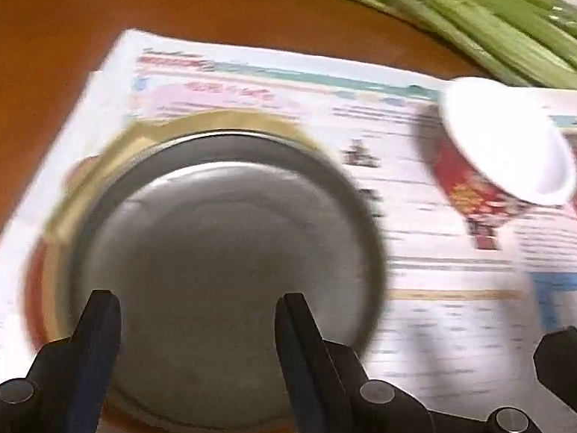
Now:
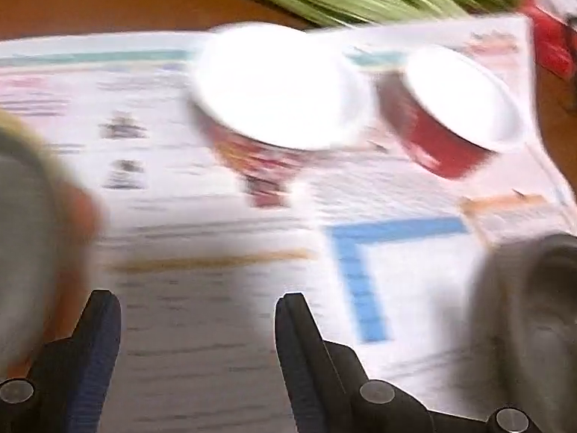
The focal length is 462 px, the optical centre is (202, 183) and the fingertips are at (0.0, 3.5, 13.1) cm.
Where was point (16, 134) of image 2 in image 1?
[309, 151]
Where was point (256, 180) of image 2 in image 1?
[476, 223]
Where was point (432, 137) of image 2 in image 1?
out of view
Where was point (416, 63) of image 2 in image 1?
out of view
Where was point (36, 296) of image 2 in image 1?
[333, 317]
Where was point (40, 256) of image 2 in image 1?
[342, 279]
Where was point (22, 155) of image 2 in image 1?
[317, 174]
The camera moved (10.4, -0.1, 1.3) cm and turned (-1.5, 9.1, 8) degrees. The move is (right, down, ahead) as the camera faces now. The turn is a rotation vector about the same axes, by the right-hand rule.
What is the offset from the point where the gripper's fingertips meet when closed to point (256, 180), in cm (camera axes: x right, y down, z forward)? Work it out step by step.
Same point in image 1: (476, 223)
Lens distortion: too large to triangulate
Depth ≈ 27.6 cm
Right of the camera = (x - centre x) × depth / focal length = (256 - 202) × 27.6 / 462 = 3.2 cm
Down from the camera = (y - centre y) × depth / focal length = (180 - 183) × 27.6 / 462 = -0.2 cm
From the fingertips = (right, down, depth) - fingertips = (3.2, -0.2, 27.6) - (0.0, 3.5, 13.1) = (3.2, -3.7, 14.5) cm
Is that point where the fingertips would close? no
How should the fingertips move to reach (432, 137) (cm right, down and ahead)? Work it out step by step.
Same point in image 1: out of view, so can't triangulate
Depth ≈ 28.1 cm
Right of the camera ≈ 15.4 cm
Down from the camera ≈ -3.1 cm
From the fingertips = (right, down, depth) - fingertips = (15.4, -3.1, 28.1) - (0.0, 3.5, 13.1) = (15.4, -6.6, 15.0) cm
Is that point where the fingertips would close? no
